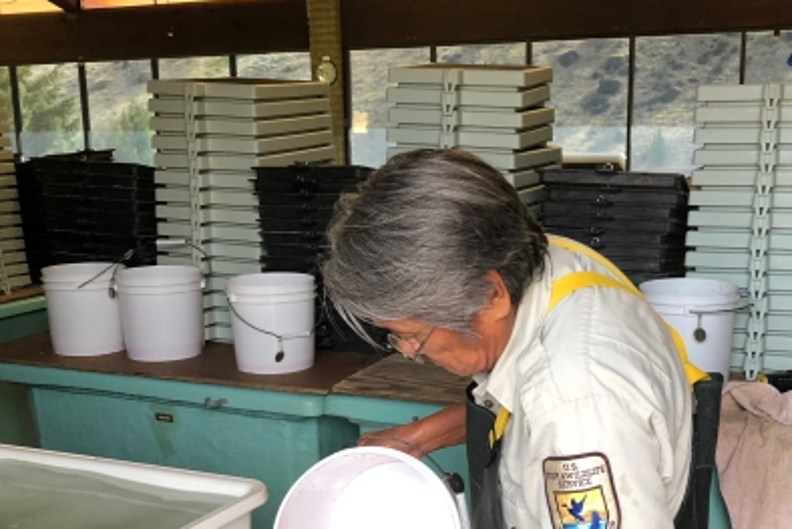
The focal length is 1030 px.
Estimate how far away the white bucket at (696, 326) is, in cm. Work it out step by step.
Opposite edges: (709, 277), (709, 374)
Physical span ≈ 23.4 cm
Span in pixels = 374 - 277 = 97 px
Distance from the camera = focal length × physical span / span in pixels = 1030 × 23.4 / 97 = 248.5 cm
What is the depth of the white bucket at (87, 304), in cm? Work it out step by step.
Opposite edges: (83, 262), (83, 357)
Physical span ≈ 28.3 cm
Span in pixels = 357 - 262 = 95 px
Distance from the camera = focal length × physical span / span in pixels = 1030 × 28.3 / 95 = 306.8 cm
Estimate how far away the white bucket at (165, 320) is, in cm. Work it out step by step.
Opposite edges: (159, 264), (159, 362)
Physical span ≈ 28.6 cm
Span in pixels = 362 - 264 = 98 px
Distance from the camera = focal length × physical span / span in pixels = 1030 × 28.6 / 98 = 300.6 cm
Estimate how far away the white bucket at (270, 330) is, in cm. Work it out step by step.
Opposite edges: (268, 272), (268, 375)
Physical span ≈ 28.5 cm
Span in pixels = 375 - 272 = 103 px
Distance from the camera = focal length × physical span / span in pixels = 1030 × 28.5 / 103 = 285.0 cm
